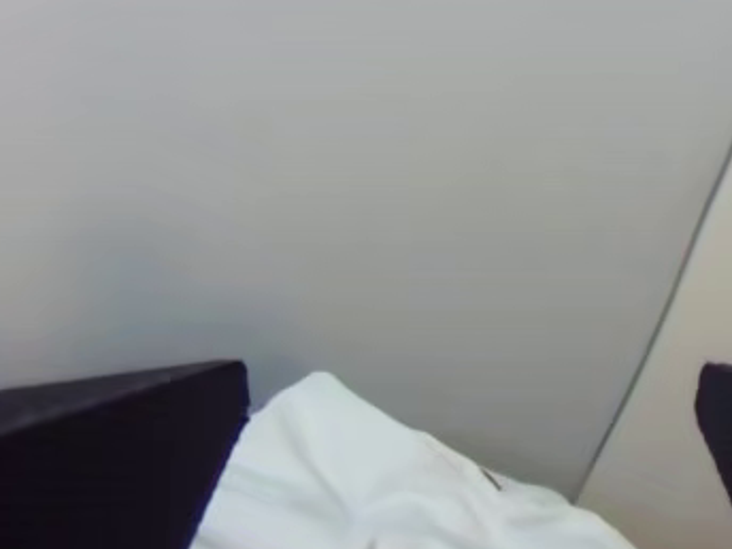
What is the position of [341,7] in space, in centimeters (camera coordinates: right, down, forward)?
(-2.1, -19.5, 51.3)

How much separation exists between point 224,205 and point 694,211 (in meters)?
0.479

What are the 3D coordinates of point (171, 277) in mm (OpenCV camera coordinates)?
(-160, 5, 585)

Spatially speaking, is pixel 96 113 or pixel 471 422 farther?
pixel 471 422

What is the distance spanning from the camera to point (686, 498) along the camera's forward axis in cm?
100.2

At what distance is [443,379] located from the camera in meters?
0.725

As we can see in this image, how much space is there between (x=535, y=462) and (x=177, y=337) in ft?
1.489

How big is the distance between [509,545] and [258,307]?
0.313m

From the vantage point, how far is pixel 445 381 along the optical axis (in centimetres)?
72.6

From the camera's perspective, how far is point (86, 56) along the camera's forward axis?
1.576ft

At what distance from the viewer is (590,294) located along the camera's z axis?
2.378 ft

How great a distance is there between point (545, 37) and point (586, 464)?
55.1cm

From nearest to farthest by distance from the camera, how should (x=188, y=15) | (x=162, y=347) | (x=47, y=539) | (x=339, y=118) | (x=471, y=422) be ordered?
(x=47, y=539) → (x=188, y=15) → (x=339, y=118) → (x=162, y=347) → (x=471, y=422)

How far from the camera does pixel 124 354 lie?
60.7 cm

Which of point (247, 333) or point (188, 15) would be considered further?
point (247, 333)

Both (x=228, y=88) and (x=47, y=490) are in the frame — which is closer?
(x=47, y=490)

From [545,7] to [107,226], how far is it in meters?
0.392

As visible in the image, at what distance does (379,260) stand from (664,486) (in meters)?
0.613

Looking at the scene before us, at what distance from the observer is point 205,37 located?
49.8 centimetres

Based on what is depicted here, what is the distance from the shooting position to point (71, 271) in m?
0.558

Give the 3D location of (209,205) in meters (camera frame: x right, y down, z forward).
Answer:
(-0.123, -0.052, 0.565)

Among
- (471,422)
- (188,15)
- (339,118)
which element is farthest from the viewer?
(471,422)

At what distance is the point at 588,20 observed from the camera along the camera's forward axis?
0.569 meters
